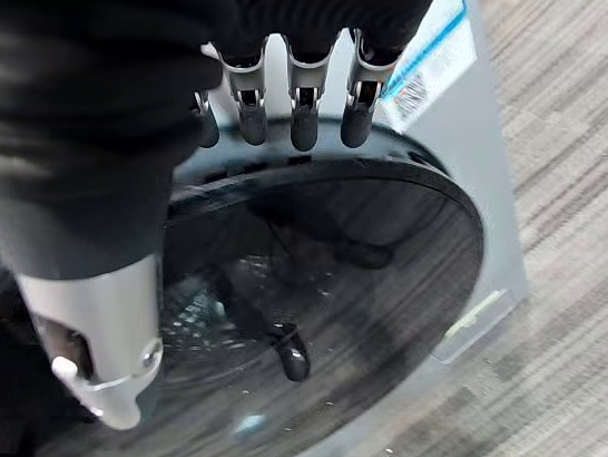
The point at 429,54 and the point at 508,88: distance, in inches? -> 25 in.
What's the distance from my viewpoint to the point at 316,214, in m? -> 0.19 m.
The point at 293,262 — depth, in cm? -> 20 cm.
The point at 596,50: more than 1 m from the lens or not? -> No.
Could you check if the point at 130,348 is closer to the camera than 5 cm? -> No.
